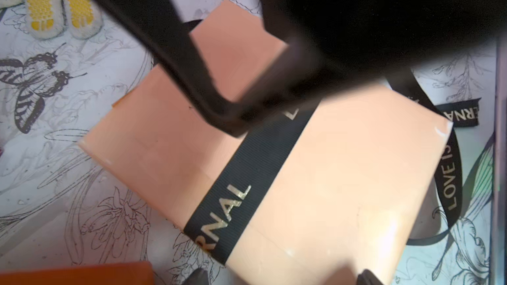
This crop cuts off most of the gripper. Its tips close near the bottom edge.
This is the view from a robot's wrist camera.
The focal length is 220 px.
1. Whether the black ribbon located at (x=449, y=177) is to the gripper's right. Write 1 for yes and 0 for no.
1
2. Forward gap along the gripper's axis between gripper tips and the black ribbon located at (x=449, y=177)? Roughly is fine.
9 centimeters
